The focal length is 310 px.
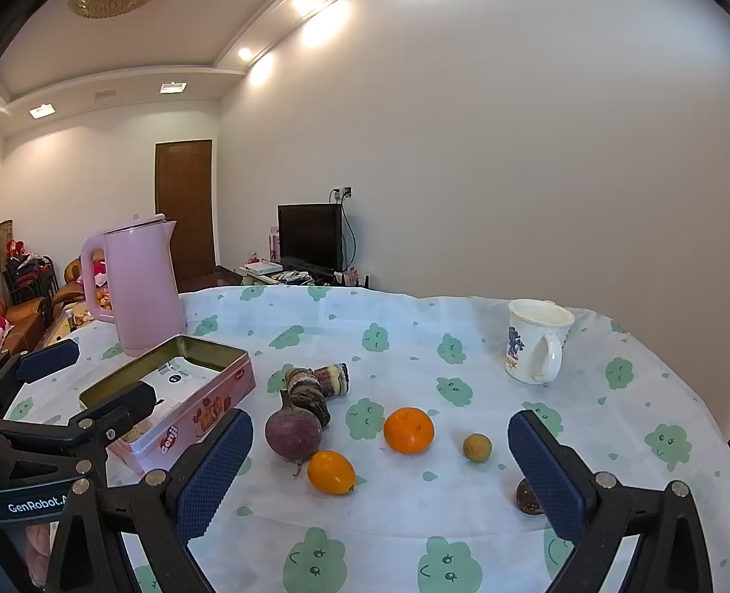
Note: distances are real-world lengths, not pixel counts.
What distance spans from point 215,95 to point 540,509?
5056mm

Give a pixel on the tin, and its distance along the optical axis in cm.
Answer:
(209,409), 28.7 cm

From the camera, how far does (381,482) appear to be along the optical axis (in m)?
0.230

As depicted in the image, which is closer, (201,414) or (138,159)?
(201,414)

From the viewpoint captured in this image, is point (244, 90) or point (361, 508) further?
point (244, 90)

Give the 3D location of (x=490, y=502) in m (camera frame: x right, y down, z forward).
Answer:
(0.102, 0.168, 0.198)

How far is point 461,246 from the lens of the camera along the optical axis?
145.9 cm

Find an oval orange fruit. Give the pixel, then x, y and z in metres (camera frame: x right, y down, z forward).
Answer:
(331, 472), at (-0.027, 0.136, 0.212)

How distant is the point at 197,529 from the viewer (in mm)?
57

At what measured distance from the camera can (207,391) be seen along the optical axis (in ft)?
0.941

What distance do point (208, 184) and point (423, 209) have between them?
3.674m

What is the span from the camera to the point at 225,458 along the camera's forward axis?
0.082 m

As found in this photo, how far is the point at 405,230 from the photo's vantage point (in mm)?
1691

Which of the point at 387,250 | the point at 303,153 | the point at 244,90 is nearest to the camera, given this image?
the point at 387,250

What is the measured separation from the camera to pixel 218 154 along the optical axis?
12.284 ft

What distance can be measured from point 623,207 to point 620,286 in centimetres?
32.0

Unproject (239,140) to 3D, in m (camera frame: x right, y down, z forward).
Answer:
(-1.503, -1.885, 3.159)

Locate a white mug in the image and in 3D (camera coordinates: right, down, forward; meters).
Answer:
(535,341), at (0.216, 0.054, 0.348)

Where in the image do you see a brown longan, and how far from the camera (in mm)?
[477, 447], 242 mm

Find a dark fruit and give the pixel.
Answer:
(527, 497)

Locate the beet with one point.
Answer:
(294, 434)

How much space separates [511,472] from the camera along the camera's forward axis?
22.6 centimetres

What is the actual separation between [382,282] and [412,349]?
1.423 meters
